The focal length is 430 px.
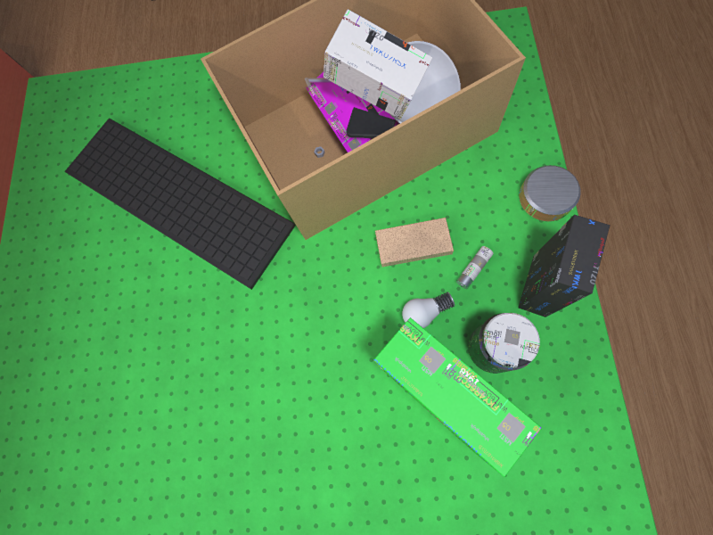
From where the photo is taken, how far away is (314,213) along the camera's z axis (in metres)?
0.65

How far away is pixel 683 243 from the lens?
1257 mm

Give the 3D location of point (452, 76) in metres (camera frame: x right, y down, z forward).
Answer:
(0.150, -0.299, 0.666)

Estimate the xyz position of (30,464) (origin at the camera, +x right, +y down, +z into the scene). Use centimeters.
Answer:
(-50.0, 30.2, 65.5)

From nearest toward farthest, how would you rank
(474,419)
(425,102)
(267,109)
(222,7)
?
(474,419), (425,102), (267,109), (222,7)

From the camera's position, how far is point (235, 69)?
2.194 ft

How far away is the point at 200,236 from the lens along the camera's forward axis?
0.72 m

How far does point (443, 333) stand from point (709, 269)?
1063 millimetres

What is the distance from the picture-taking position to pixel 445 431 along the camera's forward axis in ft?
2.00

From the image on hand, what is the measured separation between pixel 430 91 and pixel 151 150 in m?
0.50

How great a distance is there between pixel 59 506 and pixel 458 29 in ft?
3.11

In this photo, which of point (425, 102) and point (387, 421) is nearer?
point (387, 421)

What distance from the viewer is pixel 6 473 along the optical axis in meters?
0.65

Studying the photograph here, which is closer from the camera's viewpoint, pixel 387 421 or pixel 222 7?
pixel 387 421

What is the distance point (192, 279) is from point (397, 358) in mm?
417

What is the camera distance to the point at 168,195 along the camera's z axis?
744 millimetres

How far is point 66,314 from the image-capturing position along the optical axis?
2.359 feet
